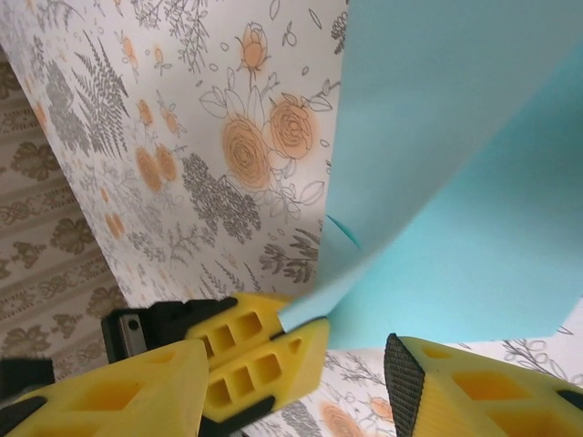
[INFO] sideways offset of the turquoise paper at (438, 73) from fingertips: Right by 43 mm
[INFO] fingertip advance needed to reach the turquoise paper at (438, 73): 46 mm
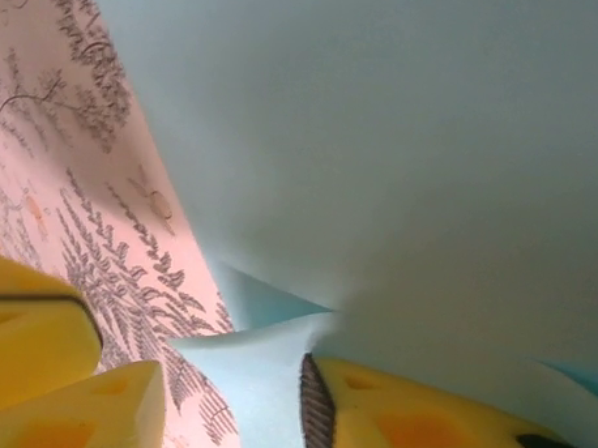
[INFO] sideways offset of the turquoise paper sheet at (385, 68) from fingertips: Right by 16 mm
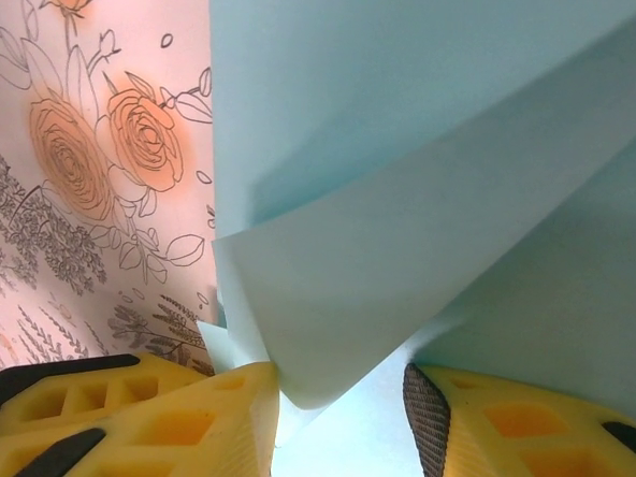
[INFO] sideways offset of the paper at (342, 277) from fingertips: Left by 2 mm
